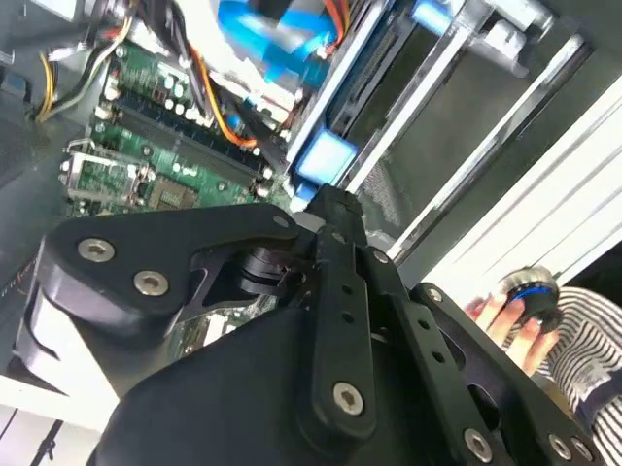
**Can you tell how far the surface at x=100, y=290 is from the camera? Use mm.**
66 mm.

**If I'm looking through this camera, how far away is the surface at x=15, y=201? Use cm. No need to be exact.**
29 cm.

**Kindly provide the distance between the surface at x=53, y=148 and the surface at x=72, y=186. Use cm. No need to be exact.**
5 cm.

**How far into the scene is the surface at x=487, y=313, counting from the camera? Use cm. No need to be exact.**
46 cm.

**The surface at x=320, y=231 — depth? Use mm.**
128 mm.

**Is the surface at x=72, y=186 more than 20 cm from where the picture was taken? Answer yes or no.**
Yes.

